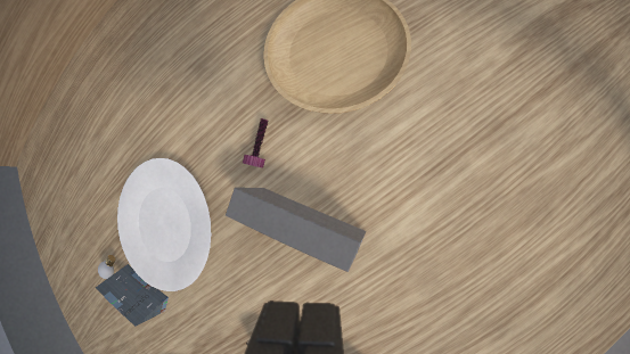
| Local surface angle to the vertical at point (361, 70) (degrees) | 90 deg |
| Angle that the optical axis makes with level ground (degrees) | 76 deg |
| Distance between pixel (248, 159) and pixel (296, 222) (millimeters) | 102 millimetres |
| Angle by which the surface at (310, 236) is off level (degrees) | 0 deg |
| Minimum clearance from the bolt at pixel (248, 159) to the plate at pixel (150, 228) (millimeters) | 62 millimetres |
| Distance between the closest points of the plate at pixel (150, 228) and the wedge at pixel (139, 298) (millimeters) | 12 millimetres |
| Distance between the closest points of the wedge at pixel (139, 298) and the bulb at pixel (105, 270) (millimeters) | 19 millimetres |
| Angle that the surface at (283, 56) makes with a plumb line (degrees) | 62 deg |
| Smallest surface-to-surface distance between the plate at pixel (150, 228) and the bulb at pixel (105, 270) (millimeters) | 34 millimetres |
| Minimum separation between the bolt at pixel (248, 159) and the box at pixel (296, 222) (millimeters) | 22 millimetres |
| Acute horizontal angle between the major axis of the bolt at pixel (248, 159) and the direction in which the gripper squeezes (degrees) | 77 deg |
